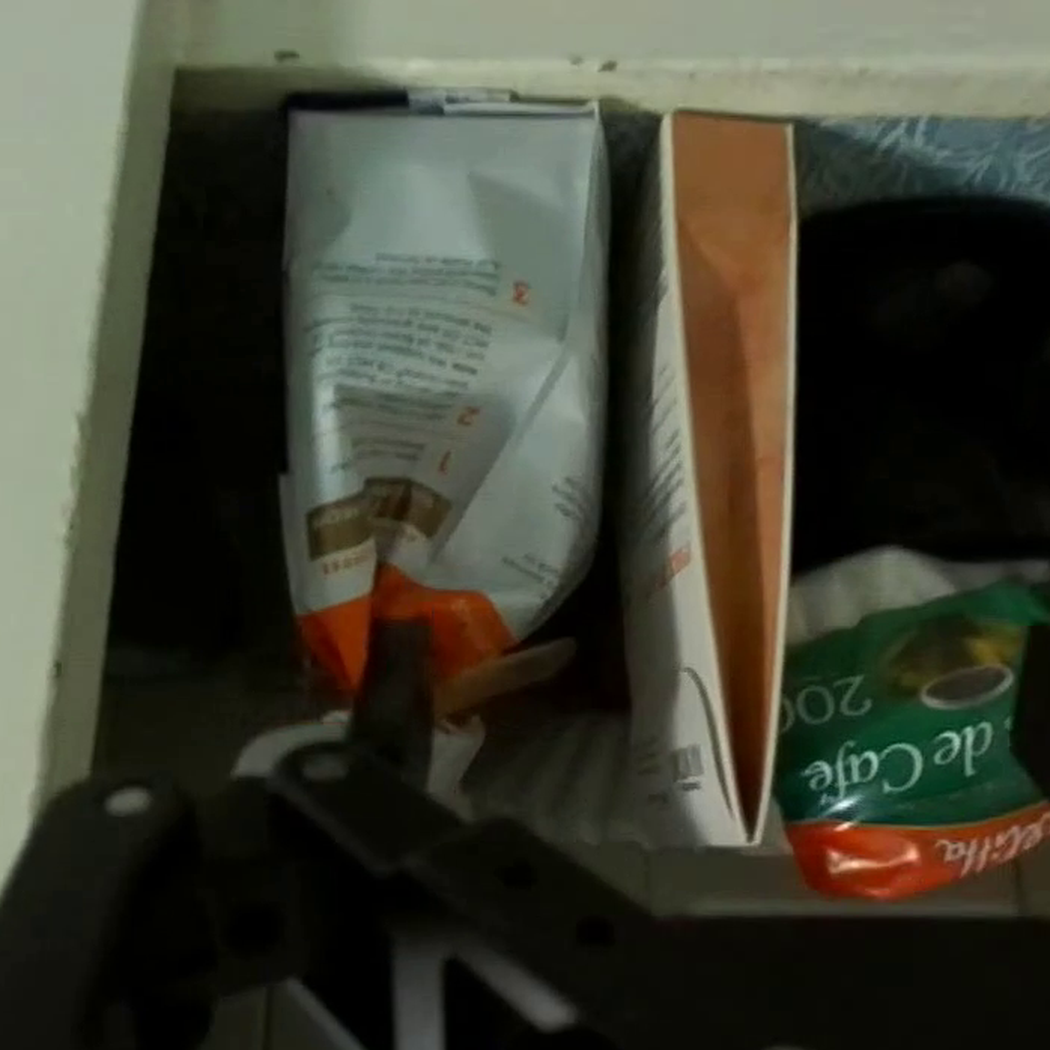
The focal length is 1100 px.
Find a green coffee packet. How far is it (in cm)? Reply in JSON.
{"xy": [903, 713], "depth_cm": 24.4}
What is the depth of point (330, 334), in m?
0.218
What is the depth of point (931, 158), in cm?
26.8
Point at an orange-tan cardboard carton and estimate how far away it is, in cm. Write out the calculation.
Location: (734, 378)
Edges: (694, 842), (710, 113)
Size in the image = sqrt((710 - 694)**2 + (842 - 113)**2) = 729 px
Physical size ~ 16.1 cm
Distance = focal length * physical size / size in the image = 1100 * 16.1 / 729 = 24.3 cm
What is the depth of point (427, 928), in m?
0.092
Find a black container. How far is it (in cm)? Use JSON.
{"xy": [918, 361], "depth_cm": 30.3}
